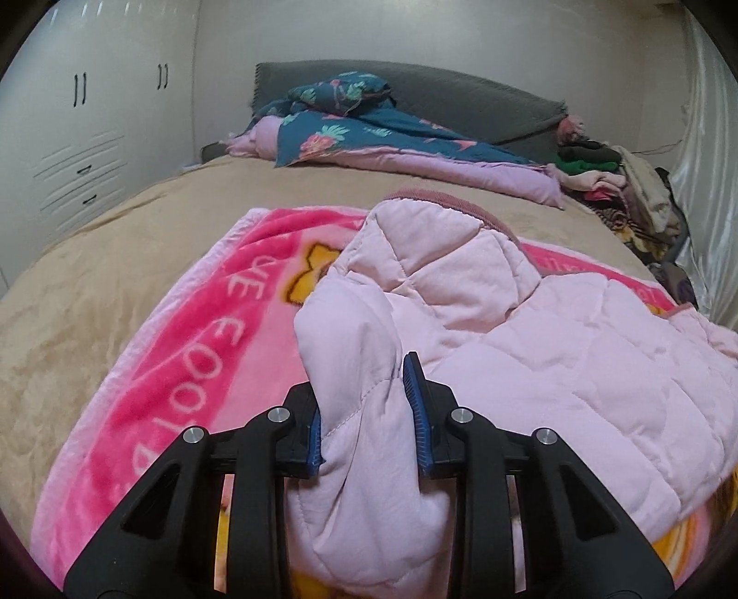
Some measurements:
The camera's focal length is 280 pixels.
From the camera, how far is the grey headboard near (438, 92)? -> 144.4 centimetres
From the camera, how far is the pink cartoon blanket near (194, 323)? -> 27.5 centimetres
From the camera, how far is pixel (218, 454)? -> 6.2 centimetres
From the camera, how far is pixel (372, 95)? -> 106.8 centimetres
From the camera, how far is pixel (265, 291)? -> 33.4 centimetres
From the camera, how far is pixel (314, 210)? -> 53.8 centimetres
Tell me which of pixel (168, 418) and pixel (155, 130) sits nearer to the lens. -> pixel (168, 418)
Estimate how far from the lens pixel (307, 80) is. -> 144.6 centimetres
